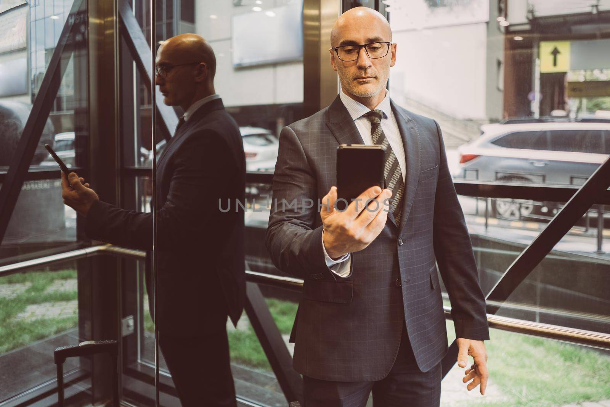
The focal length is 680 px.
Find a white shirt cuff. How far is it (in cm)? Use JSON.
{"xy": [338, 263], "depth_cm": 117.3}
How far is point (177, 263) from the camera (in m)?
1.362
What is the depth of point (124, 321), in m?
1.400
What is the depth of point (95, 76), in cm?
129.4
